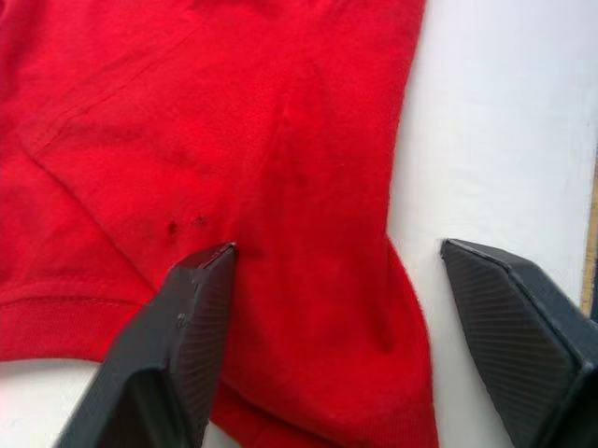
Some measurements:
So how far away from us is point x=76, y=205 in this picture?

around 11.4 centimetres

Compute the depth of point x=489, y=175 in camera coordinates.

around 11.5 centimetres

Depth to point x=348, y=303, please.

around 9.2 centimetres

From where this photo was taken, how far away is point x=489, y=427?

around 8.5 centimetres

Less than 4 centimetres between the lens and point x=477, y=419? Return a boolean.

false

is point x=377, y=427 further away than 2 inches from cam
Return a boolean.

true

